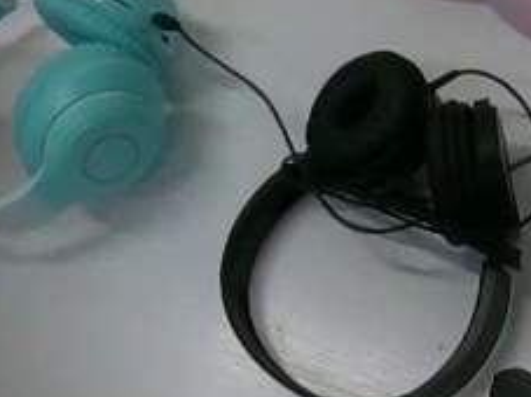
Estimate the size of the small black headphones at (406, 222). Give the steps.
Actual span: about 16.8 cm
Endpoints: (295, 391), (486, 102)
Apparent span = sqrt((486 - 295)^2 + (391 - 102)^2) = 346 px
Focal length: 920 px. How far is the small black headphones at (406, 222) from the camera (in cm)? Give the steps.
Depth = focal length * actual span / apparent span = 920 * 16.8 / 346 = 44.7 cm
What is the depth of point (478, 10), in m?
0.494
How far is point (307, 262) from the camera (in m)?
0.484
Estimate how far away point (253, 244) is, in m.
0.490
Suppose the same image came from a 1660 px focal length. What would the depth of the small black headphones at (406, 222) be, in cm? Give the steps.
Depth = focal length * actual span / apparent span = 1660 * 16.8 / 346 = 80.6 cm
